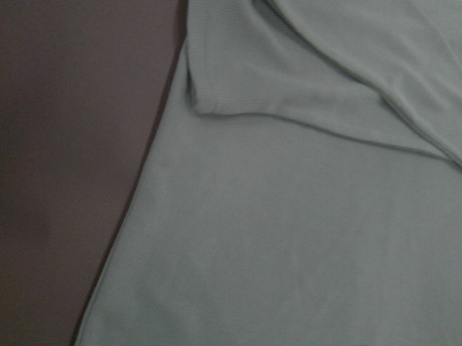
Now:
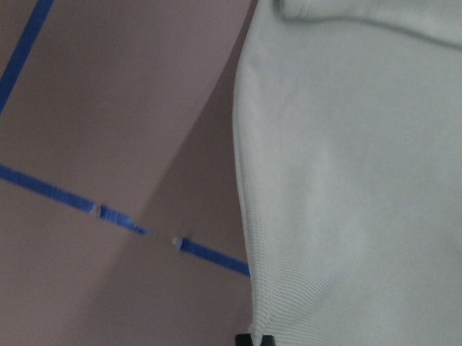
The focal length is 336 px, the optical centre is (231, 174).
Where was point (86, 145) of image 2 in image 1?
out of view
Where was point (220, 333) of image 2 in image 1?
out of view
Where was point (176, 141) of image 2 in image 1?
out of view
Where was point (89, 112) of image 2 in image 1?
out of view
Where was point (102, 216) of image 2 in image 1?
out of view
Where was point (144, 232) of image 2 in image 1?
out of view
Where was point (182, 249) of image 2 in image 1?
out of view
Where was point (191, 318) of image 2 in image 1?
out of view
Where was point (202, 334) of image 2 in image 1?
out of view
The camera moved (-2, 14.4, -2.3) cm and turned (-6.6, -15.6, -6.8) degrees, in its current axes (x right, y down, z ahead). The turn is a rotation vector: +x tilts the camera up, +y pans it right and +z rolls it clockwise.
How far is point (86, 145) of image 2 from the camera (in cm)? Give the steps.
Match in image 1: out of view, so can't triangulate
Estimated depth ≈ 25.9 cm
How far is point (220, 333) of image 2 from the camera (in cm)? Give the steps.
Match in image 1: out of view, so can't triangulate
Estimated depth ≈ 29.6 cm
